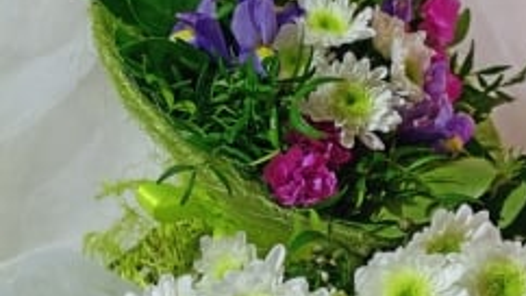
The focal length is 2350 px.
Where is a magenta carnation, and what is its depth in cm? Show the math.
Location: (305, 170)
Edge pixels: (272, 194), (342, 146)
Apparent size = sqrt((342 - 272)^2 + (194 - 146)^2) = 85 px
True size ≈ 4.4 cm
Distance from the camera = focal length * true size / apparent size = 2350 * 4.4 / 85 = 121.6 cm
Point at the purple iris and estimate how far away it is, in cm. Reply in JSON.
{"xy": [257, 18], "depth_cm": 126.1}
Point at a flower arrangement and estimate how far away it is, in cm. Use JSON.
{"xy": [411, 212], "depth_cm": 125.6}
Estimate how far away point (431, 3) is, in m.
1.37
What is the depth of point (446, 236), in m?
1.20
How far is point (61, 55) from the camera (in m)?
1.56
